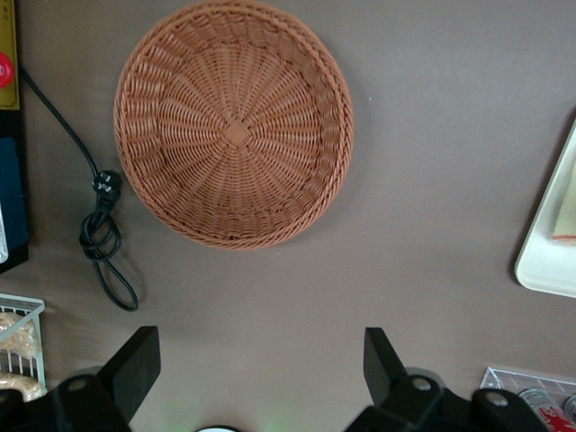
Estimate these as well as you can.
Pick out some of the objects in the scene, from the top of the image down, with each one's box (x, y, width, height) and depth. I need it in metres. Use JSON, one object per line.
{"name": "round wicker basket", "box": [114, 0, 240, 249], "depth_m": 0.453}
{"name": "white tray", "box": [515, 122, 61, 176], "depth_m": 0.486}
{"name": "white plastic basket", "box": [0, 294, 46, 94], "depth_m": 0.567}
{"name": "plastic bread bag", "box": [0, 312, 41, 46], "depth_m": 0.561}
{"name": "white plastic basket", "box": [481, 367, 95, 38], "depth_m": 0.546}
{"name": "plastic bread bag", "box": [0, 373, 46, 29], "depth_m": 0.607}
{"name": "red silver can", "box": [519, 389, 57, 43], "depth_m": 0.535}

